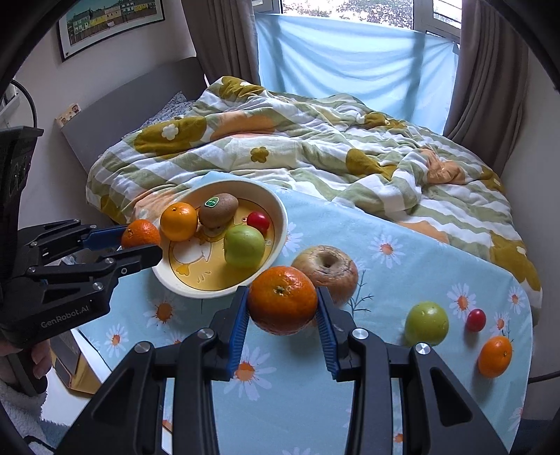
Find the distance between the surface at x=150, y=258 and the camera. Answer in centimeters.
14.2
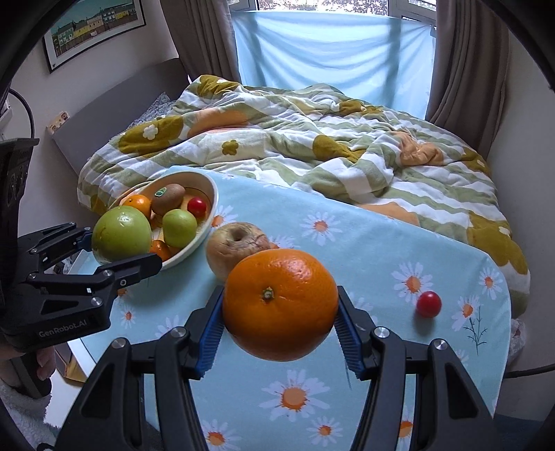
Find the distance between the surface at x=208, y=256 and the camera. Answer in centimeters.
21.9
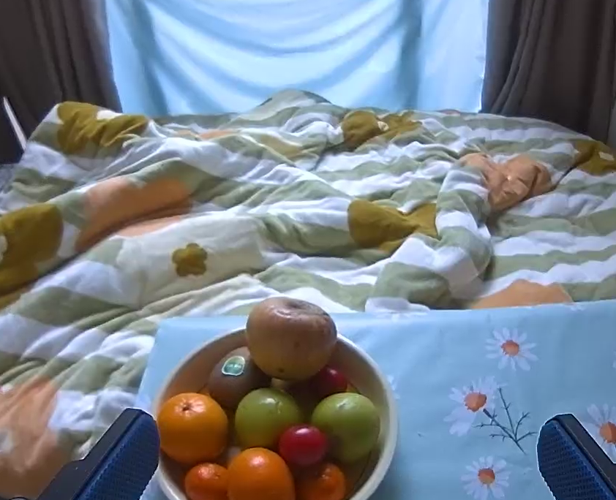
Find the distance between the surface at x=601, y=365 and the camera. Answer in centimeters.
36.9
